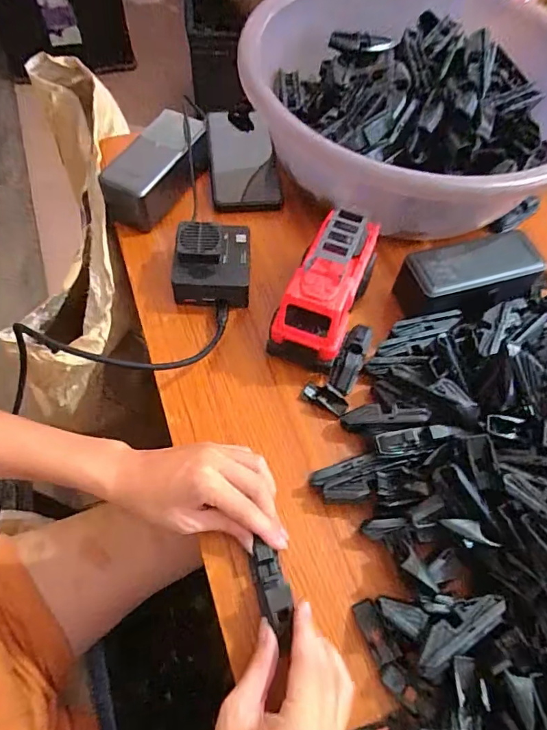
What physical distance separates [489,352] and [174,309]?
28.8cm

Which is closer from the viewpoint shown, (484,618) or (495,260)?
(484,618)

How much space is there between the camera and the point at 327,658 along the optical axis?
26.9cm

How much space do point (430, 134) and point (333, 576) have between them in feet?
1.349

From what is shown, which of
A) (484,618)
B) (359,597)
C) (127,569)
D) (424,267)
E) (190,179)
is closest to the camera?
(484,618)

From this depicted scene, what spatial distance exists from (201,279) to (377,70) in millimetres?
310

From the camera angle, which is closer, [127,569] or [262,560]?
[262,560]

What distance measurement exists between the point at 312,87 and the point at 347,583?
21.74 inches

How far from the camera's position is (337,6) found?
55.0 cm

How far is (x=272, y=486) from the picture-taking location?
1.112ft

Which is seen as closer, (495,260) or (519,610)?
(519,610)

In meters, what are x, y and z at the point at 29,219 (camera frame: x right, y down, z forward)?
(-0.765, -0.450, 1.503)

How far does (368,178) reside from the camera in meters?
0.403

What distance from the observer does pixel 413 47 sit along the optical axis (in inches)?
21.31

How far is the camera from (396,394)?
397 millimetres

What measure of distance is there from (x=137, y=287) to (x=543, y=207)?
18.30 inches

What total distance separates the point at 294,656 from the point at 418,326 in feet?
0.970

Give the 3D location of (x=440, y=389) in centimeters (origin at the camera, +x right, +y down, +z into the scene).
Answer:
(13.6, 2.1, 37.6)

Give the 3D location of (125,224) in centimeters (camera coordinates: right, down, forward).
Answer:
(-15.3, -14.5, 49.8)

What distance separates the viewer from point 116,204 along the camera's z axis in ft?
1.588

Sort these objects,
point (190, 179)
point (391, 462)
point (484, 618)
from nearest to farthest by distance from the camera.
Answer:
1. point (484, 618)
2. point (391, 462)
3. point (190, 179)

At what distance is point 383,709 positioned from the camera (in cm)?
29.1

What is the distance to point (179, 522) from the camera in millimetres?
321
